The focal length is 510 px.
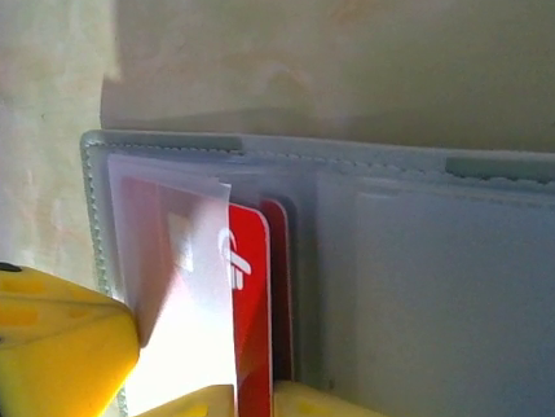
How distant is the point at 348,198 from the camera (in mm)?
86

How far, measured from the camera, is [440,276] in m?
0.08

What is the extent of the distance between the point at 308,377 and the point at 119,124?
7.8cm

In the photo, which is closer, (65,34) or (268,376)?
(268,376)

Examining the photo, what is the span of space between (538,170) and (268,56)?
4.9 cm

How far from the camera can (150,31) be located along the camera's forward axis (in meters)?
0.11

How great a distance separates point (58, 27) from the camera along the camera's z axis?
0.447 feet

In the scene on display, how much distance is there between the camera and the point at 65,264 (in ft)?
0.56

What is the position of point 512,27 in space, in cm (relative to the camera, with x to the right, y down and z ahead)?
(3.0, -2.3, 6.6)

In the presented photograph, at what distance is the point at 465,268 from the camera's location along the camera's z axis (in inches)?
2.97

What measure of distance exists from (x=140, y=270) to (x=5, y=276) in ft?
0.11

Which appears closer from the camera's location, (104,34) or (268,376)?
(268,376)

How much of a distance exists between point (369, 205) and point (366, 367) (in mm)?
30

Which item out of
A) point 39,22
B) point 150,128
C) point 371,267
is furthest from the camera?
point 39,22

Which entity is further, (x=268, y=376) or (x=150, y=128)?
(x=150, y=128)

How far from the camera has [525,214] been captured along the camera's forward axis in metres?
0.07

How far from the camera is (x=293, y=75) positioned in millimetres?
90

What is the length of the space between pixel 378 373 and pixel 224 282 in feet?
0.12

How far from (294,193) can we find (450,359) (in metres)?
0.04

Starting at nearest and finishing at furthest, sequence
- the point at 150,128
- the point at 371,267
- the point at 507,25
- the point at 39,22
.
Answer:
the point at 507,25
the point at 371,267
the point at 150,128
the point at 39,22

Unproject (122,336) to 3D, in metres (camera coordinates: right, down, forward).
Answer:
(-0.038, 0.031, 0.120)

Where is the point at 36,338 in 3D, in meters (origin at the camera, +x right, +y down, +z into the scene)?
(-0.049, 0.026, 0.099)

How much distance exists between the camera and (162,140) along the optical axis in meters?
0.12
